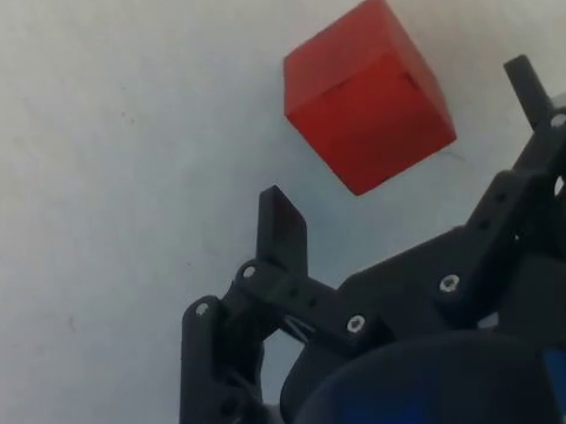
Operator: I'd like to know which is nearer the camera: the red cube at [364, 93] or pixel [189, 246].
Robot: Closer: the red cube at [364, 93]
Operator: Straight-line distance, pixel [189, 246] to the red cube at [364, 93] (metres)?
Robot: About 0.150 m apart.
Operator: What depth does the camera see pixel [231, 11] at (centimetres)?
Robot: Looks like 30.0 cm.
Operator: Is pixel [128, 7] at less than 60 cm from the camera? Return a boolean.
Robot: True
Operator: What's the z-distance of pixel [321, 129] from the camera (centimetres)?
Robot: The camera is 27.7 cm from pixel [321, 129].
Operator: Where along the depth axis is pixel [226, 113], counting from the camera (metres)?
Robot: Close to 0.330 m.
